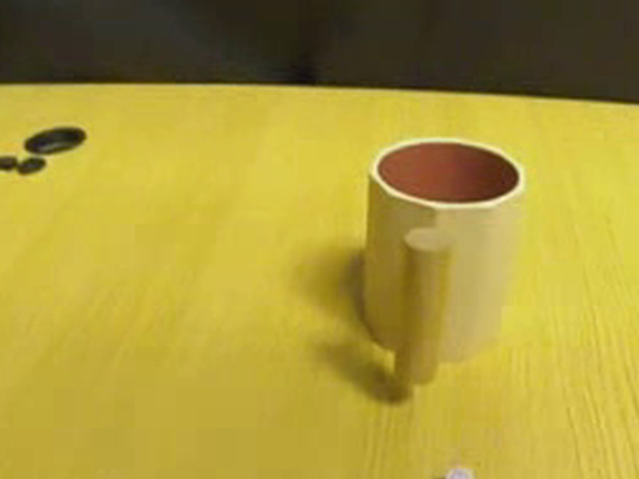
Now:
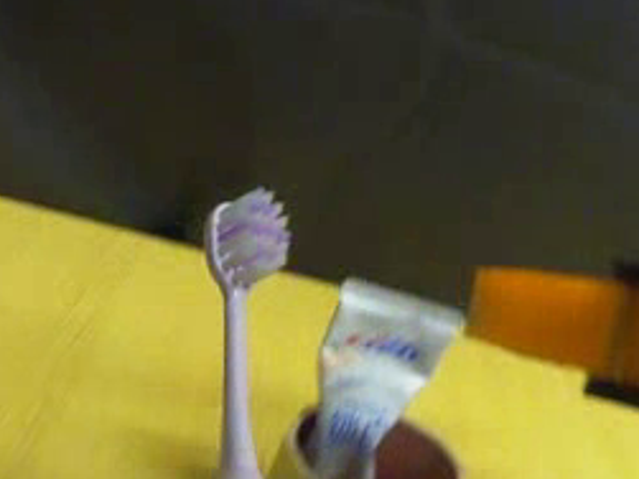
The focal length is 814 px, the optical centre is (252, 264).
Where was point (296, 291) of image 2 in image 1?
[414, 98]
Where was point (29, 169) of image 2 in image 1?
[168, 54]
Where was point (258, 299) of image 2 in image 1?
[390, 118]
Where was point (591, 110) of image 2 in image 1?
out of view
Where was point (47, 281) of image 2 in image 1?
[206, 136]
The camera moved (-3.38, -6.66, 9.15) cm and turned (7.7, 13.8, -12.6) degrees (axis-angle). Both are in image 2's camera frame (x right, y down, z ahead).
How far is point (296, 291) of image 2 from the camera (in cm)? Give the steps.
In image 1: (414, 98)
Lens distortion: too large to triangulate
Depth ≈ 62.8 cm
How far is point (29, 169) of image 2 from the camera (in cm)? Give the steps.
In image 1: (168, 54)
Lens distortion: too large to triangulate
Depth ≈ 60.9 cm
